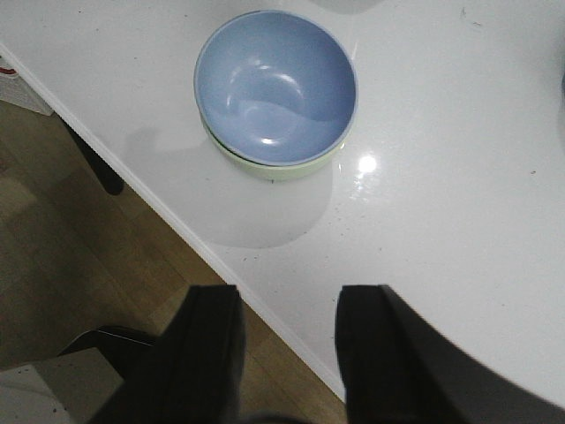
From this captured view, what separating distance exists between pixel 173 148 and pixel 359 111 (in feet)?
0.610

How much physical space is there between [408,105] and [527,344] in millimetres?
238

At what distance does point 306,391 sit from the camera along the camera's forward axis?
103.2 cm

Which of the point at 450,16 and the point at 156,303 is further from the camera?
the point at 156,303

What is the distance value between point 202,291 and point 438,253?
0.306 meters

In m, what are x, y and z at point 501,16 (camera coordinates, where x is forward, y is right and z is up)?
(0.498, 0.252, 0.210)

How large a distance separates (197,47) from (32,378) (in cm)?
55.2

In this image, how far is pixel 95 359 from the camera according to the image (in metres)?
0.844

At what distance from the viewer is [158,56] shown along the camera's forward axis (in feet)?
1.510

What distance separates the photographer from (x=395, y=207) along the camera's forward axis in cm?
38.8

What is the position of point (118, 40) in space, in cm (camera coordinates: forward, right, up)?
(46.9, -17.2, 17.3)

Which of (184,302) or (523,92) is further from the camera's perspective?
(523,92)

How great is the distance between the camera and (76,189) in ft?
4.136

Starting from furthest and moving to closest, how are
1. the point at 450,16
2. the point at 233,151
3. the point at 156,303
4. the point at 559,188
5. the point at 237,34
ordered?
the point at 156,303, the point at 450,16, the point at 559,188, the point at 237,34, the point at 233,151

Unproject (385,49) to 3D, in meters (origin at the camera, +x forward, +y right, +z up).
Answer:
(0.472, 0.114, 0.164)

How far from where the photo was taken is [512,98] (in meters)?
0.445

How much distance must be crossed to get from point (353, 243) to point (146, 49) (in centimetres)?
29.9

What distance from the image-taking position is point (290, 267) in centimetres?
36.3

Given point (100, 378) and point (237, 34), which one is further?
point (100, 378)

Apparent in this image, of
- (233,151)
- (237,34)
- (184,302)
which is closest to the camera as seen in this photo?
(184,302)

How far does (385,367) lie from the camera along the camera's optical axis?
8.4 cm

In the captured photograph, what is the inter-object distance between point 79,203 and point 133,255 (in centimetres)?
23.3

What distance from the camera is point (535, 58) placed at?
0.470 meters
